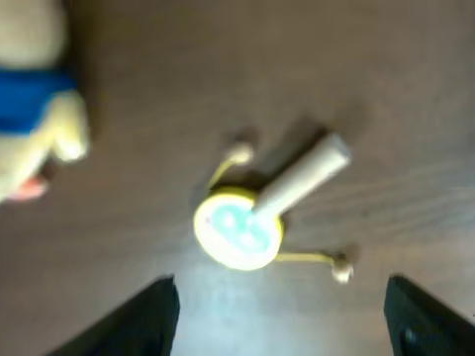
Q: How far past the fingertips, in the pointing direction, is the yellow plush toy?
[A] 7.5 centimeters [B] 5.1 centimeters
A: A
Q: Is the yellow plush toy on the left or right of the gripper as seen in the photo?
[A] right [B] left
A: B
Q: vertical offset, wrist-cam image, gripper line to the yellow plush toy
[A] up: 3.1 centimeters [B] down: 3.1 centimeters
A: A
